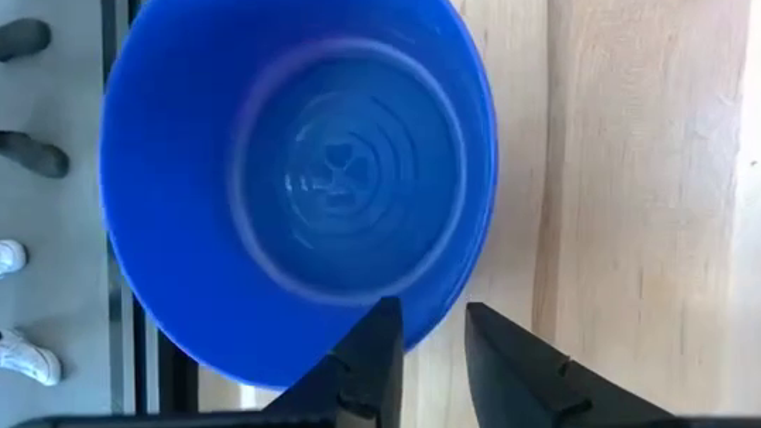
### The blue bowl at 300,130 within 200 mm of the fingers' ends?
yep

